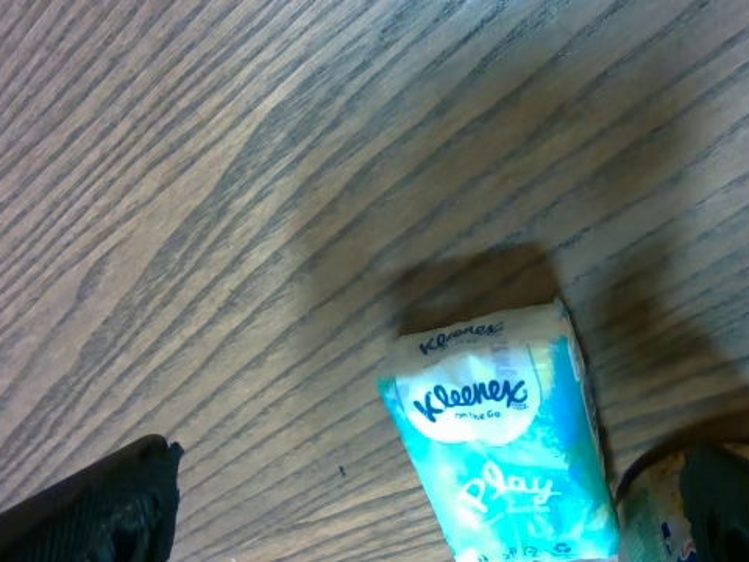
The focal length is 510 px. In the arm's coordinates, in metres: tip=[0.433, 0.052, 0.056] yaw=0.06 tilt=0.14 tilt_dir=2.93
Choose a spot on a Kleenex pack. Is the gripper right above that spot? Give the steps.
Kleenex pack: at (486, 395)
Going straight down, the gripper lands at: (461, 361)
Gap right in the picture ≈ 0.007 m
Gap up in the picture ≈ -0.008 m
Picture right, in the arm's axes = (cos(yaw), sin(yaw)) = (cos(0.06), sin(0.06)) = (0.998, 0.060)
Picture up, in the arm's axes = (-sin(yaw), cos(yaw)) = (-0.060, 0.998)
Move = gap right * picture right + gap up * picture up = 0.007 * (0.998, 0.060) + (-0.008) * (-0.060, 0.998) = (0.007, -0.008) m
Goal = tip + move = (0.433, 0.052) + (0.007, -0.008) = (0.440, 0.044) m
Distance to move = sqrt(0.007^2 + (-0.008)^2) = 0.011 m
Lined up (within 0.02 m)? 0.011 < 0.02, so yes
